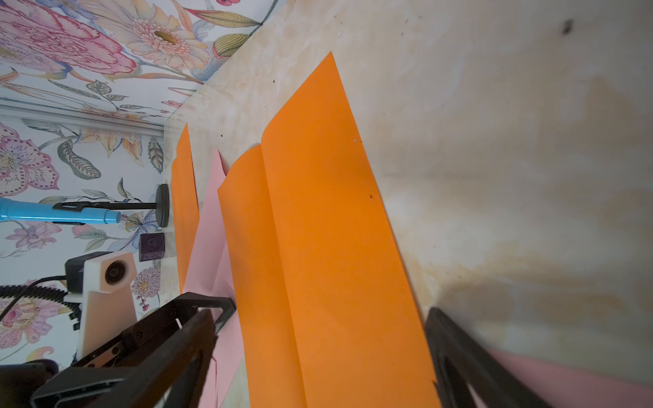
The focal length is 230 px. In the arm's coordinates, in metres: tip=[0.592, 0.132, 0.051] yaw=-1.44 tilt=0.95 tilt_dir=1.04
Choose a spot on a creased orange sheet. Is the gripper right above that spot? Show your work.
Creased orange sheet: at (330, 318)
Going straight down, the gripper lands at: (372, 303)
Offset right in the image ≈ -0.031 m
Offset up in the image ≈ -0.017 m
Image right, in the arm's axes = (cos(yaw), sin(yaw)) = (cos(-1.44), sin(-1.44)) = (0.130, -0.991)
Image up, in the arm's axes = (-sin(yaw), cos(yaw)) = (0.991, 0.130)
Move = offset right · image right + offset up · image up = -0.031 · (0.130, -0.991) + (-0.017) · (0.991, 0.130) = (-0.021, 0.029) m
New position = tip + move = (0.592, 0.132) + (-0.021, 0.029) = (0.571, 0.161) m
Length of the move = √((-0.021)² + 0.029²) = 0.036 m
Lined up (within 0.02 m)? 0.036 ≥ 0.02, so no
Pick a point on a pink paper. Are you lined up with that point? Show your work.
Pink paper: at (209, 281)
Going straight down, the gripper lands at: (372, 303)
Offset right in the image ≈ -0.276 m
Offset up in the image ≈ -0.048 m (measured parallel to the ground, though from here the point appears above the landing spot)
Image right, in the arm's axes = (cos(yaw), sin(yaw)) = (cos(-1.44), sin(-1.44)) = (0.130, -0.991)
Image up, in the arm's axes = (-sin(yaw), cos(yaw)) = (0.991, 0.130)
Move = offset right · image right + offset up · image up = -0.276 · (0.130, -0.991) + (-0.048) · (0.991, 0.130) = (-0.083, 0.267) m
New position = tip + move = (0.592, 0.132) + (-0.083, 0.267) = (0.509, 0.399) m
Length of the move = √((-0.083)² + 0.267²) = 0.280 m
Lined up (within 0.02 m)? 0.280 ≥ 0.02, so no
